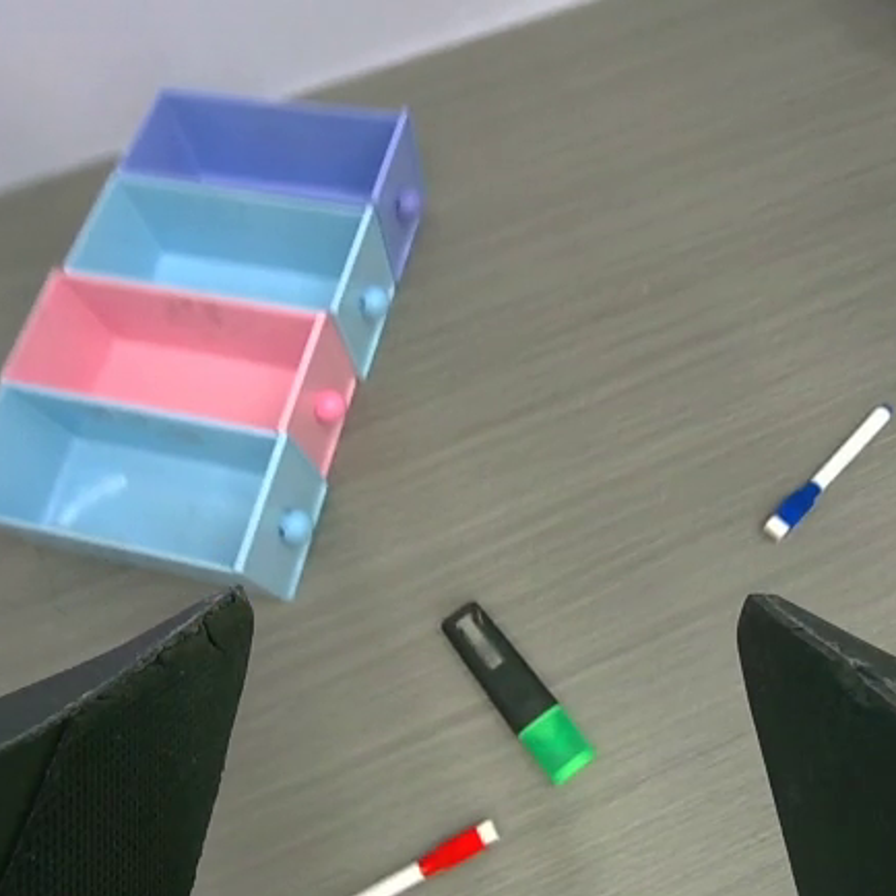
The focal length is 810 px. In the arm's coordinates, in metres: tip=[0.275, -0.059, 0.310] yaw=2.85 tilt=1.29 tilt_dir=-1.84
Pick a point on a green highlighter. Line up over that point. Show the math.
Green highlighter: pixel (521, 696)
Where the gripper would land: (545, 761)
Gap right in the image: about -0.012 m
Gap up in the image: about 0.032 m
Image right, in the arm's axes = (cos(yaw), sin(yaw)) = (cos(2.85), sin(2.85)) = (-0.958, 0.287)
Image up, in the arm's axes = (-sin(yaw), cos(yaw)) = (-0.287, -0.958)
Move = gap right * image right + gap up * image up = -0.012 * (-0.958, 0.287) + 0.032 * (-0.287, -0.958) = (0.002, -0.034) m
New position = tip + move = (0.275, -0.059) + (0.002, -0.034) = (0.277, -0.093) m
Length of the move = sqrt(0.002^2 + (-0.034)^2) = 0.034 m
Lined up before the move (within 0.02 m)? 0.034 >= 0.02, so no
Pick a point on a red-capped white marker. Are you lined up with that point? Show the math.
Red-capped white marker: pixel (480, 837)
Where the gripper would land: (545, 761)
Gap right in the image: about -0.032 m
Gap up in the image: about -0.035 m
Image right, in the arm's axes = (cos(yaw), sin(yaw)) = (cos(2.85), sin(2.85)) = (-0.958, 0.287)
Image up, in the arm's axes = (-sin(yaw), cos(yaw)) = (-0.287, -0.958)
Move = gap right * image right + gap up * image up = -0.032 * (-0.958, 0.287) + (-0.035) * (-0.287, -0.958) = (0.041, 0.024) m
New position = tip + move = (0.275, -0.059) + (0.041, 0.024) = (0.316, -0.035) m
Length of the move = sqrt(0.041^2 + 0.024^2) = 0.048 m
Lined up (within 0.02 m)? 0.048 >= 0.02, so no
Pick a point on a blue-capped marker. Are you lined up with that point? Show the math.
Blue-capped marker: pixel (800, 500)
Where the gripper would land: (545, 761)
Gap right in the image: about 0.145 m
Gap up in the image: about 0.139 m
Image right, in the arm's axes = (cos(yaw), sin(yaw)) = (cos(2.85), sin(2.85)) = (-0.958, 0.287)
Image up, in the arm's axes = (-sin(yaw), cos(yaw)) = (-0.287, -0.958)
Move = gap right * image right + gap up * image up = 0.145 * (-0.958, 0.287) + 0.139 * (-0.287, -0.958) = (-0.179, -0.092) m
New position = tip + move = (0.275, -0.059) + (-0.179, -0.092) = (0.096, -0.151) m
Length of the move = sqrt((-0.179)^2 + (-0.092)^2) = 0.201 m
Lined up (within 0.02 m)? 0.201 >= 0.02, so no
